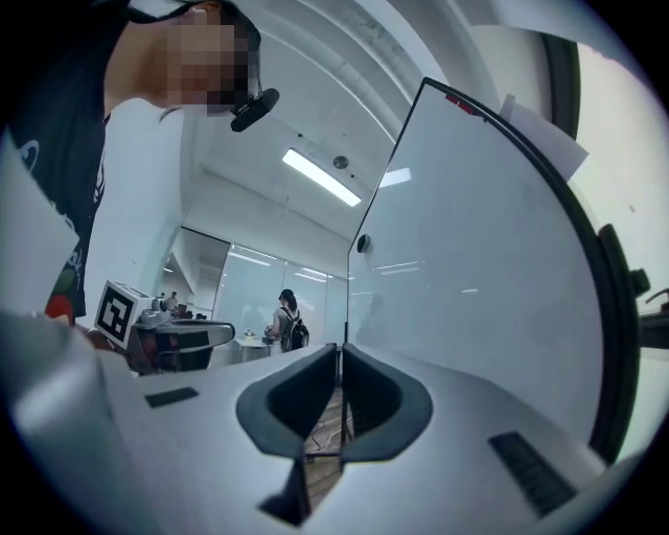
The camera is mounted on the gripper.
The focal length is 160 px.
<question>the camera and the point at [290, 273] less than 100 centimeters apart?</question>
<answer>no</answer>
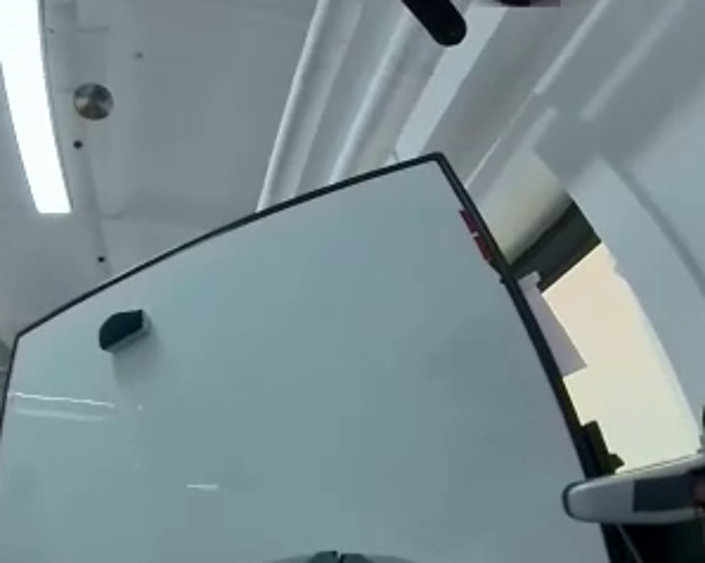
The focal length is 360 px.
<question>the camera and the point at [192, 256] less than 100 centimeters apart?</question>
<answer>yes</answer>
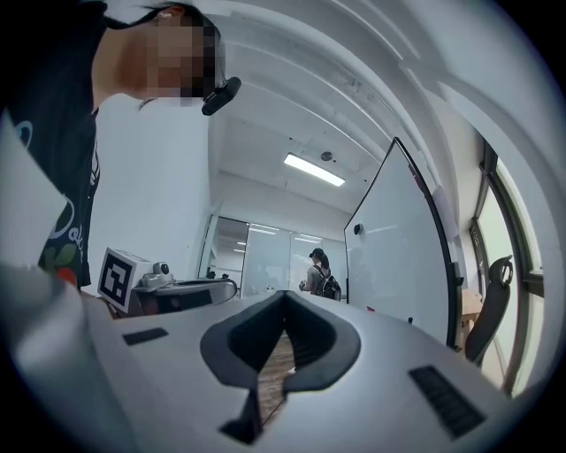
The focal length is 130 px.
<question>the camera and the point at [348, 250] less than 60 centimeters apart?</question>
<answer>no</answer>
